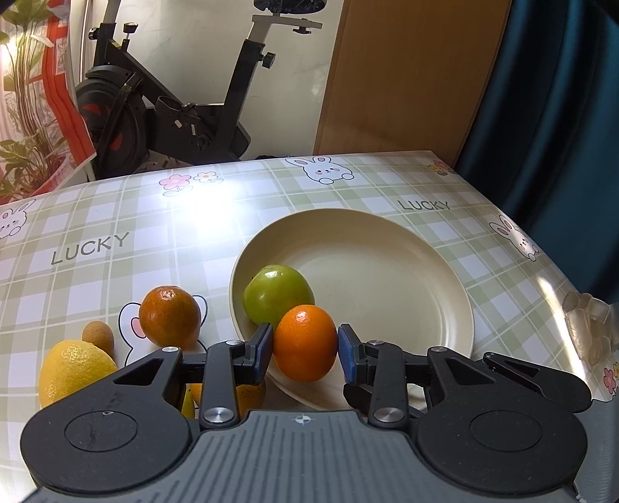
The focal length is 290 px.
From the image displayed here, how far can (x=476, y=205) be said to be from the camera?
1.298 ft

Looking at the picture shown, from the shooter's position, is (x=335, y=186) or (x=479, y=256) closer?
(x=479, y=256)

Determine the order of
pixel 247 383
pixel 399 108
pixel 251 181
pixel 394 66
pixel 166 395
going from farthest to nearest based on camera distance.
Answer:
pixel 399 108
pixel 394 66
pixel 251 181
pixel 247 383
pixel 166 395

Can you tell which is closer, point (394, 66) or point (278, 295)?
point (278, 295)

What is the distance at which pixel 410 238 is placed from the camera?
26.6 cm

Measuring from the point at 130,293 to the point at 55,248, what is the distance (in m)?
0.12

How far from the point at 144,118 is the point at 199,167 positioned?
75.6cm

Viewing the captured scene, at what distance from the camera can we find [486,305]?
0.25m

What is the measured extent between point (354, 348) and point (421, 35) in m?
0.55

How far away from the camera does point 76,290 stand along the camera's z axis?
0.20 meters

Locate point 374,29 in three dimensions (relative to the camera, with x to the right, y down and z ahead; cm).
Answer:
(12.8, -41.6, 38.4)

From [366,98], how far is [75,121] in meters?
0.98

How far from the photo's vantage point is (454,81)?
42.4 cm

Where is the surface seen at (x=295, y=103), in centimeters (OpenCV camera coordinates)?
(-3.2, -66.8, 109.1)

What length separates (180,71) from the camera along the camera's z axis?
0.96 meters

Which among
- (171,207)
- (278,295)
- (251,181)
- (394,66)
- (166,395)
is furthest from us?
(394,66)

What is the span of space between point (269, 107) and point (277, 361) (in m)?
1.20

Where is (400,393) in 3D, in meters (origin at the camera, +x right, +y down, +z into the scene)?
(0.026, 0.035, 0.067)

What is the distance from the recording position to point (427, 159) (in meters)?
0.50

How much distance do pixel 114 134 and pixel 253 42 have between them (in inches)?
24.56

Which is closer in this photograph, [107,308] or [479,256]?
[107,308]

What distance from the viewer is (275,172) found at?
0.37 m

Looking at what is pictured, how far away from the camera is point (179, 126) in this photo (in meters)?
0.68
